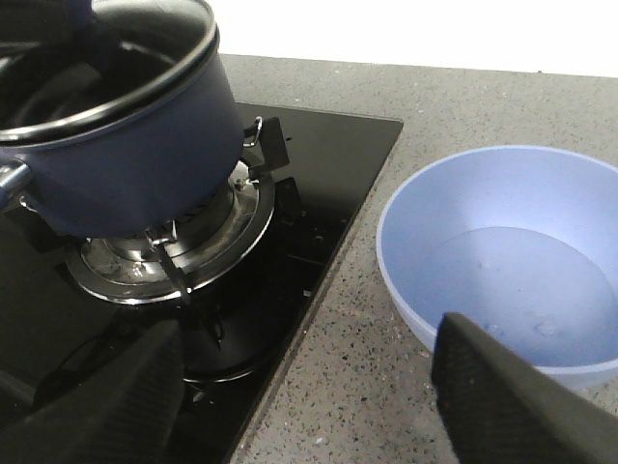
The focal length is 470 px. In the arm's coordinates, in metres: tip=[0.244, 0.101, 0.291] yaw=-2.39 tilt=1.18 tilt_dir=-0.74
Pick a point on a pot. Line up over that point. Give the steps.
Pot: at (121, 126)
Going straight down, the gripper lands: below the image
Error right in the image ≈ -0.101 m
Error up in the image ≈ 0.152 m
Image right, in the arm's axes = (cos(yaw), sin(yaw)) = (cos(-2.39), sin(-2.39)) = (-0.731, -0.683)
Image up, in the arm's axes = (-sin(yaw), cos(yaw)) = (0.683, -0.731)
Move = error right * image right + error up * image up = -0.101 * (-0.731, -0.683) + 0.152 * (0.683, -0.731) = (0.178, -0.042) m
Goal = tip + move = (0.244, 0.101) + (0.178, -0.042) = (0.422, 0.059) m
Length of the move = sqrt(0.178^2 + (-0.042)^2) = 0.183 m
Lined up to begin with (within 0.02 m)? 0.183 >= 0.02, so no
